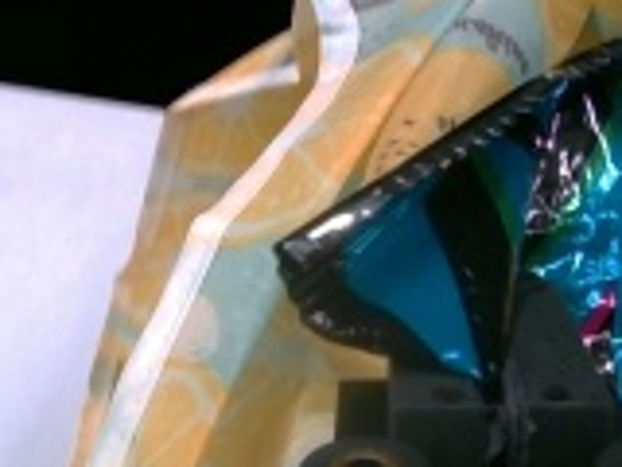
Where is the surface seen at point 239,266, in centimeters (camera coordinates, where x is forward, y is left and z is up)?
(12.2, 1.0, -0.5)

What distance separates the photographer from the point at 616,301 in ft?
0.41

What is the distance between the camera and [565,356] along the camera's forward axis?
3.38 inches

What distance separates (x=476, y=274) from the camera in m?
0.12

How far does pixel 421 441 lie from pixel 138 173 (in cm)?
40.2

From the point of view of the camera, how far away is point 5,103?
0.53 metres

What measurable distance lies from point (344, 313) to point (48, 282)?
12.19 inches

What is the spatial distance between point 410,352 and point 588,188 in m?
0.05

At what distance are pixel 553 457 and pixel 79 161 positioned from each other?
429mm

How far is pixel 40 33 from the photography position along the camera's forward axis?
4.583 feet

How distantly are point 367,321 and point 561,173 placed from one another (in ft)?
0.17

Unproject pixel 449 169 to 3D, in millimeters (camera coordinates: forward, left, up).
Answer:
(120, -20, 9)

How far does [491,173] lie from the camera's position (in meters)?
0.12

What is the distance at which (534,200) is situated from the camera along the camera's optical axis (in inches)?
5.04

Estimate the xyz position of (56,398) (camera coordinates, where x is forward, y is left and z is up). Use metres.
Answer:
(0.332, 0.097, -0.064)

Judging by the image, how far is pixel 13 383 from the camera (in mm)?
339

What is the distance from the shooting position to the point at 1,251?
410 mm
